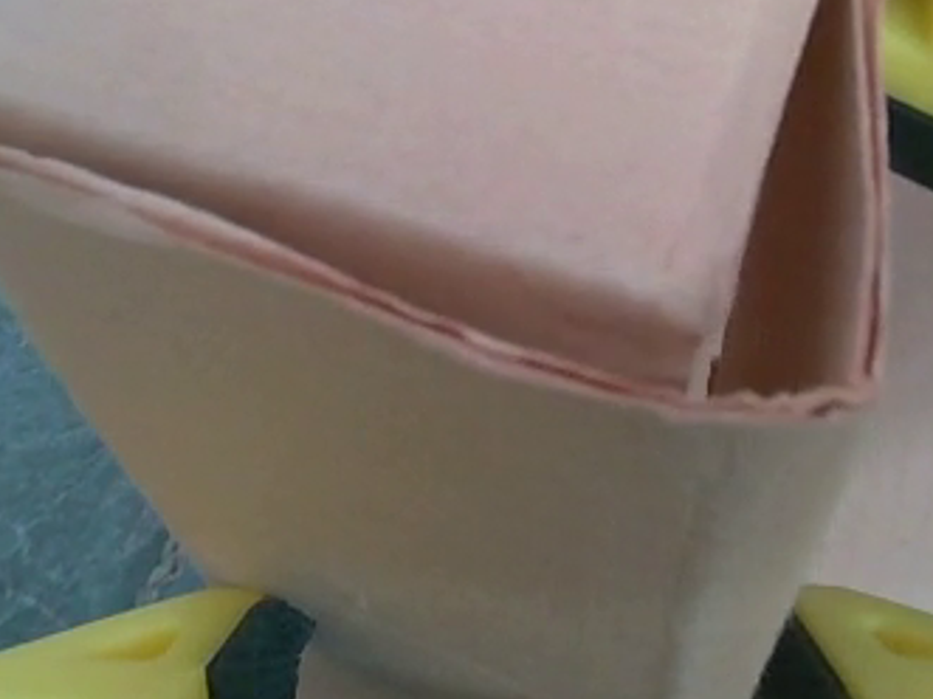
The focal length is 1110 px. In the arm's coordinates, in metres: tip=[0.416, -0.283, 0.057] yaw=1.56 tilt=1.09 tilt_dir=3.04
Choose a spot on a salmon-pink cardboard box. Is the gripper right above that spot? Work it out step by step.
Salmon-pink cardboard box: pixel (407, 153)
Going straight down, the gripper lands at: (524, 638)
Gap right in the image ≈ -0.014 m
Gap up in the image ≈ 0.003 m
Image right, in the arm's axes = (cos(yaw), sin(yaw)) = (cos(1.56), sin(1.56)) = (0.011, 1.000)
Image up, in the arm's axes = (-sin(yaw), cos(yaw)) = (-1.000, 0.011)
Move = gap right × image right + gap up × image up = -0.014 × (0.011, 1.000) + 0.003 × (-1.000, 0.011) = (-0.003, -0.014) m
New position = tip + move = (0.416, -0.283) + (-0.003, -0.014) = (0.413, -0.297) m
Length of the move = √((-0.003)² + (-0.014)²) = 0.014 m
Lined up (within 0.02 m)? 0.014 < 0.02, so yes
